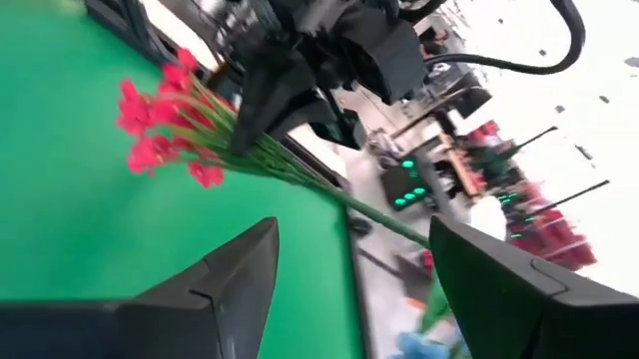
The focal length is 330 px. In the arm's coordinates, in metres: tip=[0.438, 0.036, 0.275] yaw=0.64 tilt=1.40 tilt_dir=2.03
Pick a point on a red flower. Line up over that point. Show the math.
Red flower: at (152, 152)
Going straight down, the gripper lands: below the picture
Gap right in the picture ~ -0.060 m
Gap up in the picture ~ 0.143 m
Picture right, in the arm's axes = (cos(yaw), sin(yaw)) = (cos(0.64), sin(0.64)) = (0.802, 0.597)
Picture up, in the arm's axes = (-sin(yaw), cos(yaw)) = (-0.597, 0.802)
Move = gap right * picture right + gap up * picture up = -0.060 * (0.802, 0.597) + 0.143 * (-0.597, 0.802) = (-0.133, 0.079) m
New position = tip + move = (0.438, 0.036) + (-0.133, 0.079) = (0.305, 0.115) m
Length of the move = sqrt((-0.133)**2 + 0.079**2) = 0.155 m
Already lined up (within 0.02 m)? 0.155 >= 0.02, so no
